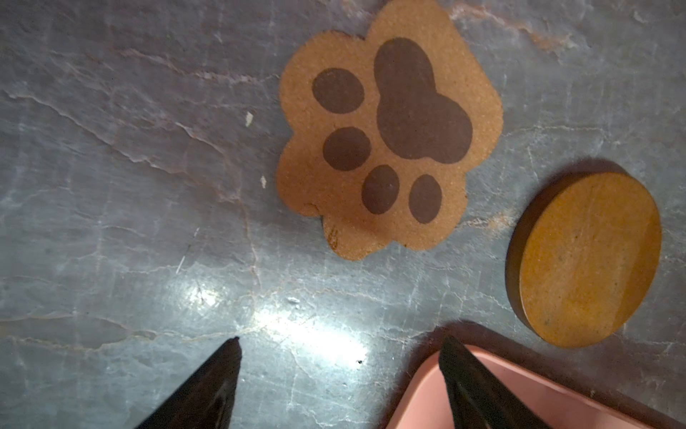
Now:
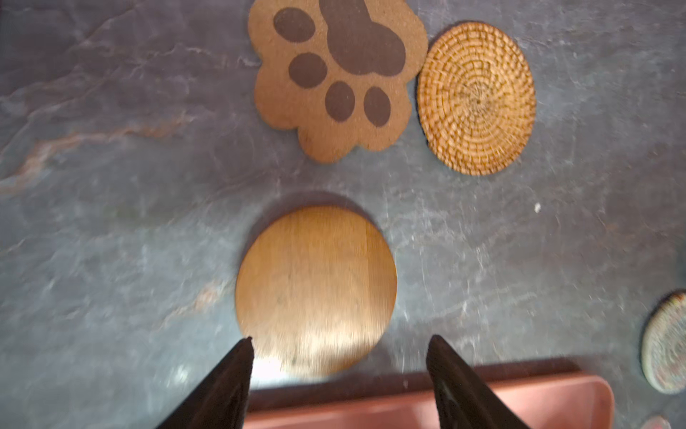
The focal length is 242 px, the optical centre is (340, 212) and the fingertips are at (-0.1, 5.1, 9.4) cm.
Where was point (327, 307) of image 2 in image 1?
[592, 280]
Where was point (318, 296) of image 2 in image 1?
[589, 265]
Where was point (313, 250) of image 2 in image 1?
[604, 218]
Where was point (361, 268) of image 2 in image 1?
[632, 251]
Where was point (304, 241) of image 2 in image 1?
[600, 206]
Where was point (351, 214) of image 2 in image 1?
[645, 195]
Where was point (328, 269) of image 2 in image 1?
[607, 241]
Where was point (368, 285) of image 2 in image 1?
[631, 271]
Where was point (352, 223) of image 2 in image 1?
[644, 205]
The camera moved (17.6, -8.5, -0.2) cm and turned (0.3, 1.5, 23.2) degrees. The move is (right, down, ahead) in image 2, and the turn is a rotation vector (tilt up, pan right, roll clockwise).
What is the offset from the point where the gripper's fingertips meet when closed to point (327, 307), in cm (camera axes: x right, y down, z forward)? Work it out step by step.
Match in image 1: (592, 280)
Lens distortion: small
Without the rotation = (592, 280) rotated by (-0.3, -1.5, -23.2) degrees = (586, 179)
Shift in x = 586 - 327 = 259 px
Pixels from centre = 586 - 340 = 246 px
Depth = (focal length · move right - pixels from centre · move ahead) / shift = (242 · 17.6 - 246 · (-0.2)) / 259 = (4259.2 - (-49.2)) / 259 = 4308.4 / 259 = 16.6 cm
Right of the camera ≈ -0.9 cm
Down from the camera ≈ 6.1 cm
From the fingertips = (right, down, depth) - fingertips = (-0.9, 6.1, 16.6) - (-0.1, 5.1, 9.4) = (-0.8, 1.0, 7.2) cm
Is that point where the fingertips would close? no
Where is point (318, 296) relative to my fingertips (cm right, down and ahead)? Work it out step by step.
Match in image 1: (589, 265)
Lens distortion: small
Without the rotation = (589, 265) rotated by (-0.3, -1.5, -23.2) degrees = (577, 166)
Shift in x = 577 - 318 = 259 px
Pixels from centre = 577 - 340 = 237 px
Depth = (focal length · move right - pixels from centre · move ahead) / shift = (242 · 17.6 - 237 · (-0.2)) / 259 = (4259.2 - (-47.4)) / 259 = 4306.6 / 259 = 16.6 cm
Right of the camera ≈ -1.6 cm
Down from the camera ≈ 5.4 cm
From the fingertips = (right, down, depth) - fingertips = (-1.6, 5.4, 16.6) - (-0.1, 5.1, 9.4) = (-1.5, 0.3, 7.2) cm
Is that point where the fingertips would close? no
